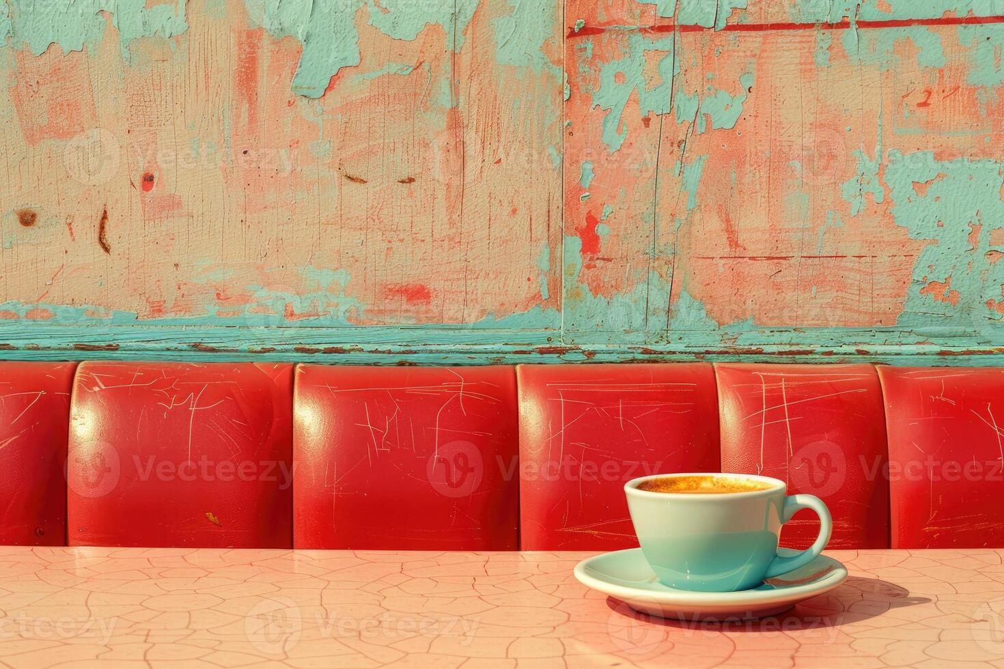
Q: distance between the white saucer at [706, 605] and the cup rim at [694, 497]?
A. 6 cm
B. 9 cm
Answer: A.
What does the white saucer at [706, 605] measure lengthwise?
A. 14 cm
B. 7 cm
C. 3 cm
D. 32 cm
Answer: A.
What is the length of the cup rim at [694, 497] at its widest or tallest, whichever is longer?
A. 18 cm
B. 33 cm
C. 9 cm
Answer: C.
length the light blue ceramic cup at [721, 534] please
A. 11 cm
B. 44 cm
C. 5 cm
D. 22 cm
Answer: A.
